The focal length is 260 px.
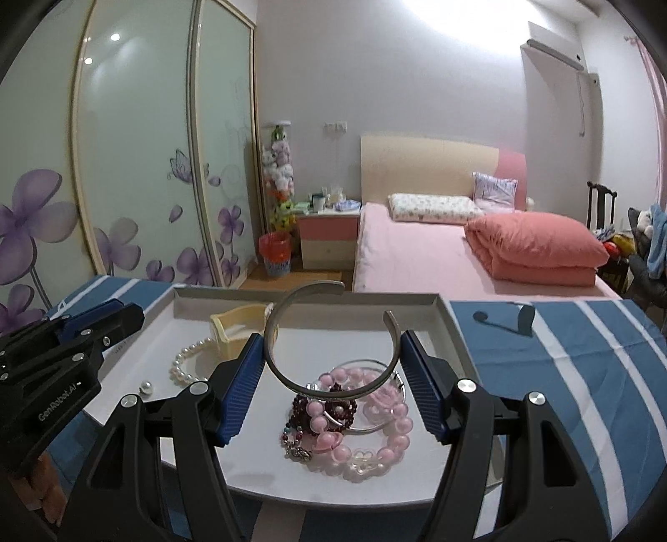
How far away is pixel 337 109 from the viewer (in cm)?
178.5

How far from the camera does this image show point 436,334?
0.791 ft

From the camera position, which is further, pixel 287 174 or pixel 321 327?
pixel 287 174

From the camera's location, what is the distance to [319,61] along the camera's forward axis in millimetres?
1603

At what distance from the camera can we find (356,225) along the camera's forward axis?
181.8 centimetres

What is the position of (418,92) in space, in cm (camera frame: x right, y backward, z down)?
(68.9, -162.0, -143.3)

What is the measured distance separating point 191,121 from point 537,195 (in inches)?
109.67

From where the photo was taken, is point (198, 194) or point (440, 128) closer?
point (198, 194)

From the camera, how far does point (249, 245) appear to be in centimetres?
201.1

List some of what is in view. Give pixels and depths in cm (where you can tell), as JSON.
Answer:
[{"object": "open silver bangle", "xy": [329, 334]}, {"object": "pink bead bracelet", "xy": [375, 434]}, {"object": "dark red bracelet", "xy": [301, 407]}, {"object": "pink bed", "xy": [421, 259], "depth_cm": 113.3}]

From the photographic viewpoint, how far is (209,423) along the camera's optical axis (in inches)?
2.40

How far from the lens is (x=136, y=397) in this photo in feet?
0.197

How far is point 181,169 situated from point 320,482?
1480mm

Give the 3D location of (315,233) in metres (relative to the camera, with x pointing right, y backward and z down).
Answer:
(-0.131, -1.897, -0.278)

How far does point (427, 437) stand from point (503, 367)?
0.112 metres

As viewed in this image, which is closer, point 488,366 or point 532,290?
point 488,366

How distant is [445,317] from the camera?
235mm

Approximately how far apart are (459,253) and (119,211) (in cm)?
157.4
